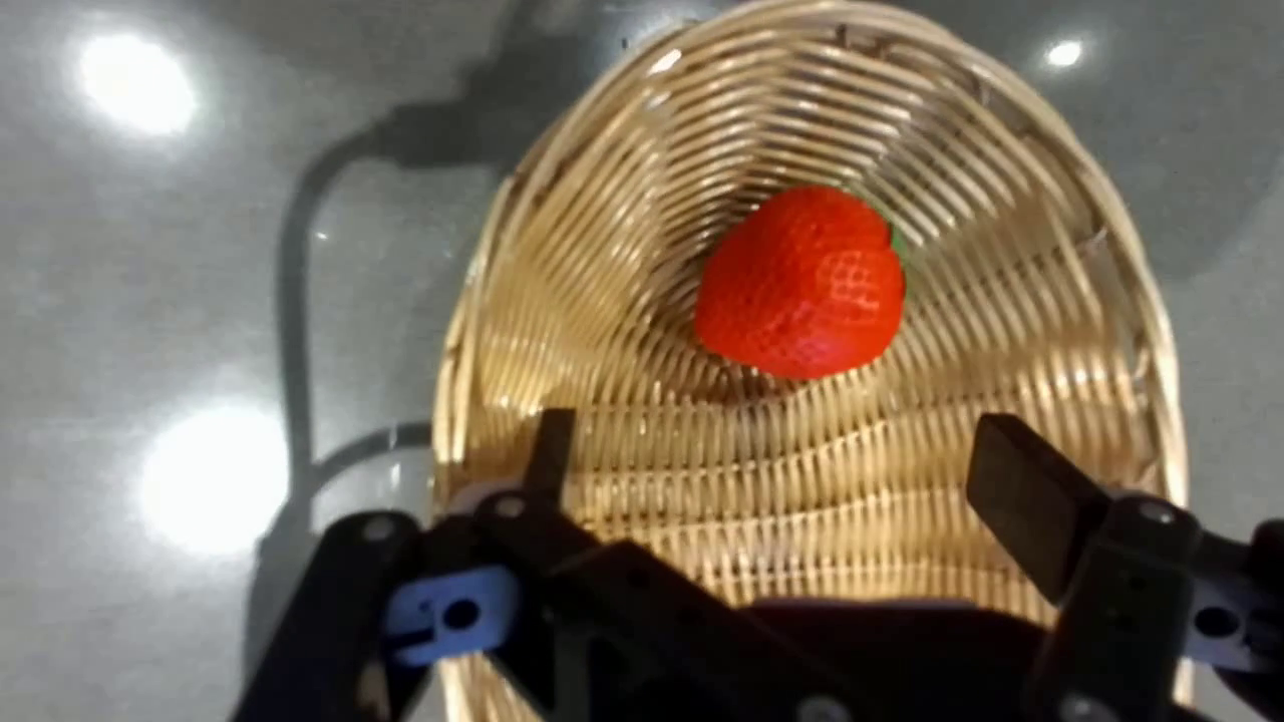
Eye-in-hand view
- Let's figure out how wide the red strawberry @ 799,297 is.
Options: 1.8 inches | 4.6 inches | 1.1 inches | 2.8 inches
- 1.8 inches
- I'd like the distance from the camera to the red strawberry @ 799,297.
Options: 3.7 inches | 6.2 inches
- 6.2 inches
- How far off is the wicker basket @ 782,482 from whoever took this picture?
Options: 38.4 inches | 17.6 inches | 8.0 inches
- 8.0 inches
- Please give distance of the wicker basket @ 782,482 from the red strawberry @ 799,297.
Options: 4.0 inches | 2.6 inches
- 2.6 inches
